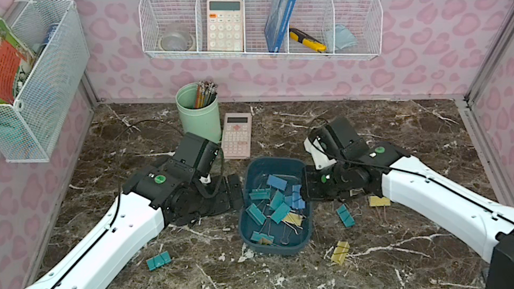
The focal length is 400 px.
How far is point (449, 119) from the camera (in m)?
1.185
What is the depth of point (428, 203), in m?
0.545
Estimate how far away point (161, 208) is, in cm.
52.7
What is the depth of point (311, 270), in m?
0.895
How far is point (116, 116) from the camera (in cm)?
120.4
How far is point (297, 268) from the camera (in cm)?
89.6
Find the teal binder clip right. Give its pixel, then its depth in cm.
(348, 219), 95.9 cm
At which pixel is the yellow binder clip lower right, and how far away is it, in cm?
(342, 247), 91.4 cm
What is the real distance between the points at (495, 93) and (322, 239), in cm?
69.7
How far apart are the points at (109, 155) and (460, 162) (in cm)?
96.7
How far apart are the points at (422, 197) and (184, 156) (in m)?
0.354
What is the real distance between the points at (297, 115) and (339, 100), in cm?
14.8
